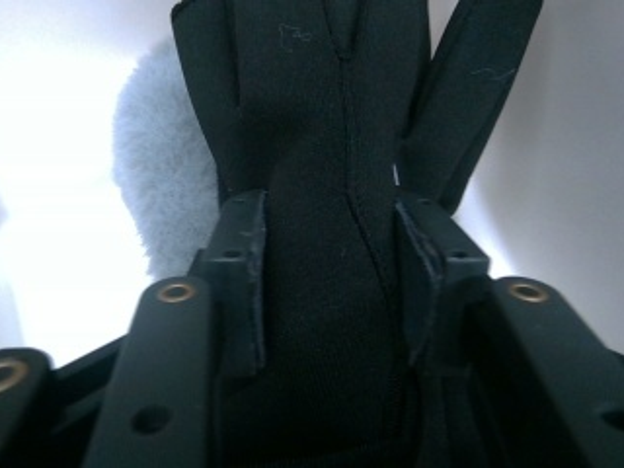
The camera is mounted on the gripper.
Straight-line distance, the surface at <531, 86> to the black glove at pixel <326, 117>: one hundred fifty-four millimetres.
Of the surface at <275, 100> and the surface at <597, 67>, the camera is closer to the surface at <275, 100>.
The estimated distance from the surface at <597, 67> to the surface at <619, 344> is one hundred thirty-eight millimetres.
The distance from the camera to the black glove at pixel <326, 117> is one hundred eleven millimetres.
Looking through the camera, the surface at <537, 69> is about two hundred sixteen millimetres away.
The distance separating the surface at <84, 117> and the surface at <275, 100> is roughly one hundred sixteen millimetres.
